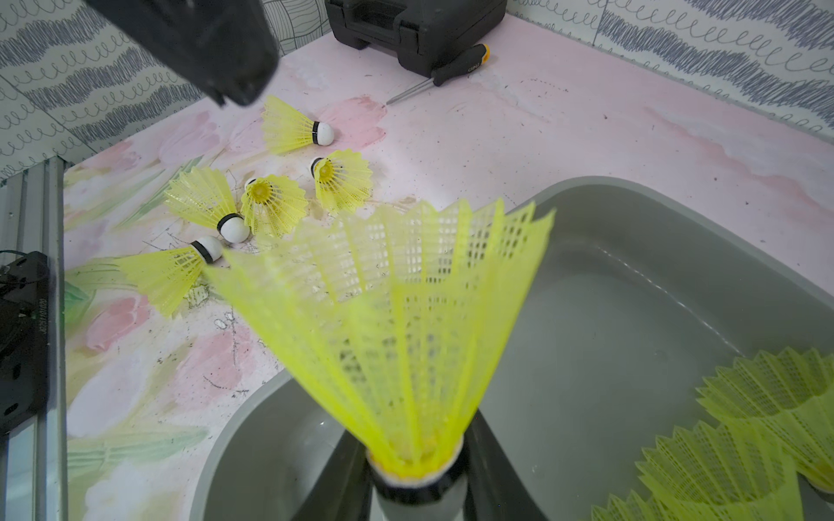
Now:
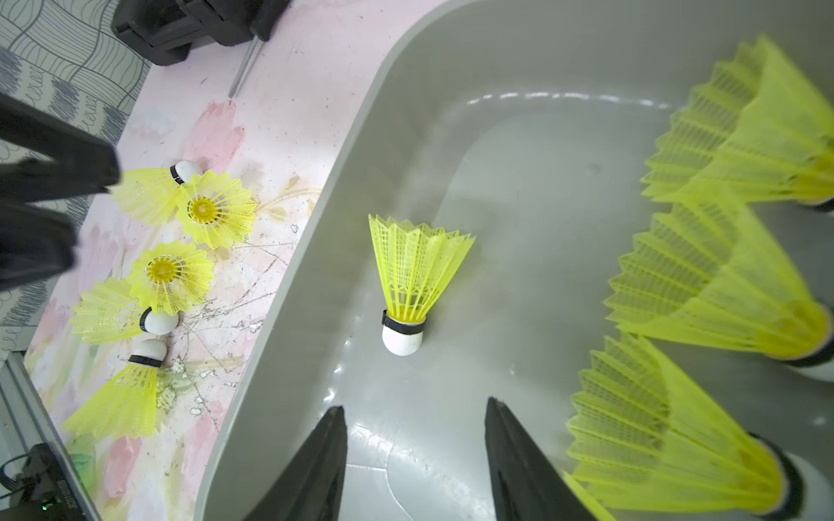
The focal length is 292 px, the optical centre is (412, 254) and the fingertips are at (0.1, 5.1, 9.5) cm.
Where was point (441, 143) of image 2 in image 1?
[549, 258]
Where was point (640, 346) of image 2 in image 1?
[660, 516]
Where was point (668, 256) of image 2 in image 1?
[697, 459]
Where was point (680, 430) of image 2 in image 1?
out of view
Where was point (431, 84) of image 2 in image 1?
[571, 216]
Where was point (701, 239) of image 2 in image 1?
[730, 463]
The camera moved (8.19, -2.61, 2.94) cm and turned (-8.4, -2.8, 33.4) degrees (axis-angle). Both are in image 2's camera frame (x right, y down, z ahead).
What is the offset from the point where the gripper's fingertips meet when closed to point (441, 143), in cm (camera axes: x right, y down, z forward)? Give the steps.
In image 1: (549, 258)
Lens distortion: small
Corrected for the turn = (549, 258) rotated by (8.4, 2.8, -33.4) degrees = (536, 132)
Disparity in x = 536 − 441 = 95 px
Pixels from centre = 536 − 412 = 124 px
Depth = (focal length × move right − pixels from centre × move ahead) / disparity = (292 × 8.19 − 124 × 2.94) / 95 = (2391.48 − 364.56) / 95 = 2026.92 / 95 = 21.3 cm
Right of the camera ≈ 2.1 cm
Down from the camera ≈ -7.6 cm
From the fingertips = (right, down, depth) − fingertips = (2.1, -7.6, 21.3) − (0.1, 5.1, 9.5) = (2.0, -12.7, 11.8) cm
Between the fingers? no
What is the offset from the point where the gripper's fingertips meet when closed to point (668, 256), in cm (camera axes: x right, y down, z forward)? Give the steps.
In image 1: (697, 459)
Lens distortion: small
Corrected for the turn = (697, 459) rotated by (8.4, 2.8, -33.4) degrees = (768, 223)
Disparity in x = 768 − 668 = 100 px
Pixels from centre = 768 − 412 = 356 px
Depth = (focal length × move right − pixels from centre × move ahead) / disparity = (292 × 8.19 − 356 × 2.94) / 100 = (2391.48 − 1046.64) / 100 = 1344.84 / 100 = 13.4 cm
Right of the camera = (x − centre x) × depth / focal length = (668 − 412) × 13.4 / 292 = 11.7 cm
Down from the camera = (y − centre y) × depth / focal length = (256 − 254) × 13.4 / 292 = 0.1 cm
From the fingertips = (right, down, depth) − fingertips = (11.7, 0.1, 13.4) − (0.1, 5.1, 9.5) = (11.6, -5.0, 3.9) cm
Between the fingers? no
